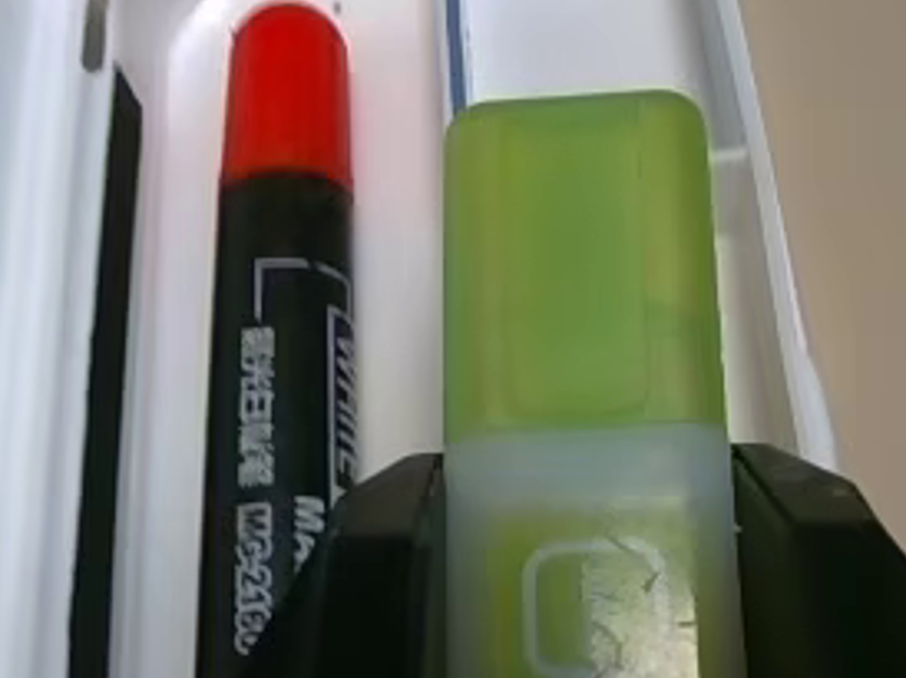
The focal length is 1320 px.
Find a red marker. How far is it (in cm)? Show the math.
Position in the image: (282, 312)
Edge pixels: (209, 381), (351, 388)
Apparent size = √((351 − 209)² + (388 − 381)²) = 142 px
Real size ≈ 1.7 cm
Depth = focal length × real size / apparent size = 1320 × 1.7 / 142 = 15.8 cm
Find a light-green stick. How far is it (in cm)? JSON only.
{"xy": [580, 279], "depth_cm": 11.0}
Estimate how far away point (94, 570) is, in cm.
15.3
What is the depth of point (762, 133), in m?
0.169
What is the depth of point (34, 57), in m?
0.174
